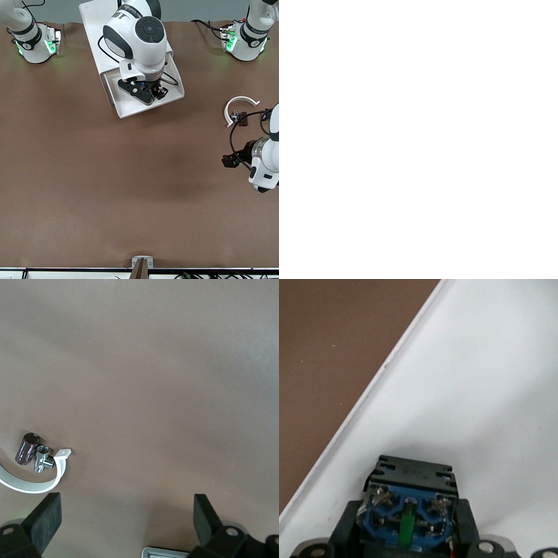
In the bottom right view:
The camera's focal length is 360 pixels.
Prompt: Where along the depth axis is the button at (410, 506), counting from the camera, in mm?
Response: 130 millimetres

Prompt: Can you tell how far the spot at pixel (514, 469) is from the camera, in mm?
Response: 163 millimetres

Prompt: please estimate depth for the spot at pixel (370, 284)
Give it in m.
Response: 0.338 metres

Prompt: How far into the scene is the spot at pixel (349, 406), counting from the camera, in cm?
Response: 37.2 centimetres

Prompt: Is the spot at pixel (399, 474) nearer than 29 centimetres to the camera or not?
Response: Yep

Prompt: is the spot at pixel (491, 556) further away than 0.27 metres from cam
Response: Nope

